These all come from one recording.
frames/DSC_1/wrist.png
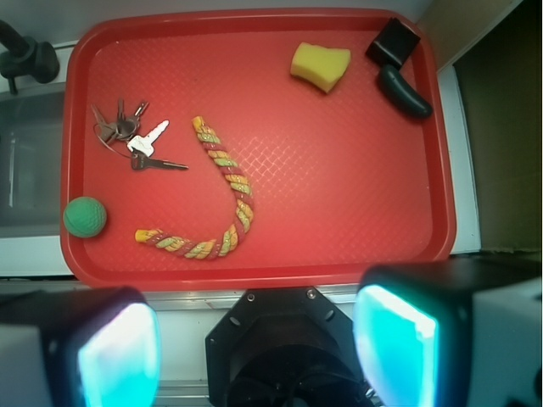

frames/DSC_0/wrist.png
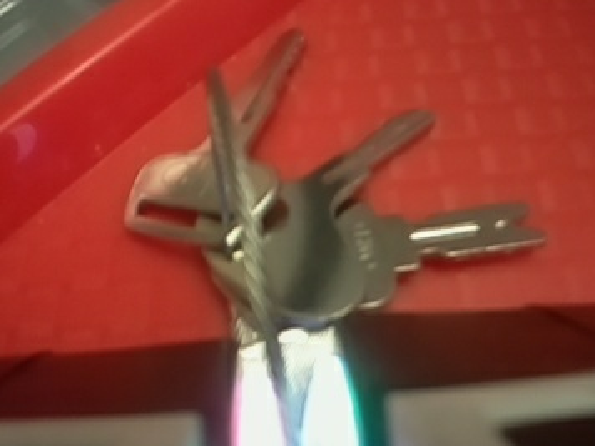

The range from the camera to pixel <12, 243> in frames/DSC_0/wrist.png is 3.9 inches.
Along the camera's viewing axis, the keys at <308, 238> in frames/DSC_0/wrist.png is 3.6 inches out.
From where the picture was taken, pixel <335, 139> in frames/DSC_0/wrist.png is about 4.1 inches away.
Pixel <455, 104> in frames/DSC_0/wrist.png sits 4.2 inches from the camera.
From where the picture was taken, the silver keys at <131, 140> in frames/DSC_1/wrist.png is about 11.8 inches away.
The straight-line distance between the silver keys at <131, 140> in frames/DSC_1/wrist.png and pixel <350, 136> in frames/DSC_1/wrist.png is 9.4 inches.
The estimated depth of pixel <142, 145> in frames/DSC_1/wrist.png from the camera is 11.8 inches.
